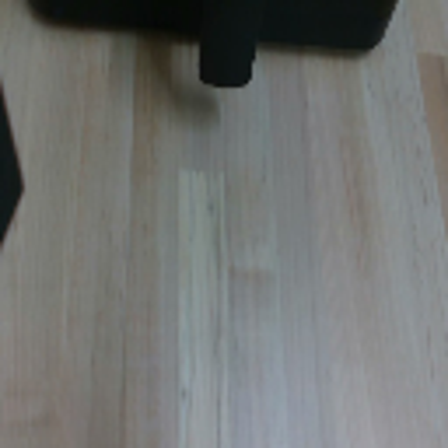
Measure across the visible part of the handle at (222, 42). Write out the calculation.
True size ≈ 3.2 cm
Edges: (200, 40), (253, 45)
Apparent size = √((253 - 200)² + (45 - 40)²) = 53 px
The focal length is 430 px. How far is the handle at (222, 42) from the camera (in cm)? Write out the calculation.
Depth = focal length · true size / apparent size = 430 · 3.2 / 53 = 26.0 cm
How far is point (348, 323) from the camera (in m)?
0.28
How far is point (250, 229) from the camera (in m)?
0.30
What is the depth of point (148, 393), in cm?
25.2
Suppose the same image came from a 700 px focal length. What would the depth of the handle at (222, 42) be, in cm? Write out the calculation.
Depth = focal length · true size / apparent size = 700 · 3.2 / 53 = 42.3 cm
